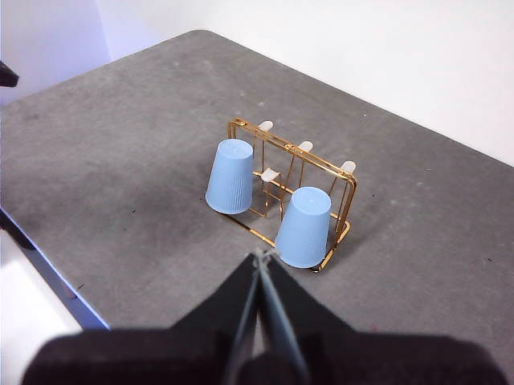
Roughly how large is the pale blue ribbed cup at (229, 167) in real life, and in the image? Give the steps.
Physical size ≈ 12.0 cm
Endpoints: (228, 213), (230, 139)
Size in pixels = √((230 − 228)² + (213 − 139)²) = 74 px
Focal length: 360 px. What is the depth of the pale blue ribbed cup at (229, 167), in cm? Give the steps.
Depth = focal length × physical size ÷ size in pixels = 360 × 12.0 ÷ 74 = 58.4 cm
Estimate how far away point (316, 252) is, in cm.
53.4
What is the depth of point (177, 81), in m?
0.929
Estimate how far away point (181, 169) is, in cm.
72.8
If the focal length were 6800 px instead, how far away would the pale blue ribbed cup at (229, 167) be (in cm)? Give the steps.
Depth = focal length × physical size ÷ size in pixels = 6800 × 12.0 ÷ 74 = 1102.7 cm
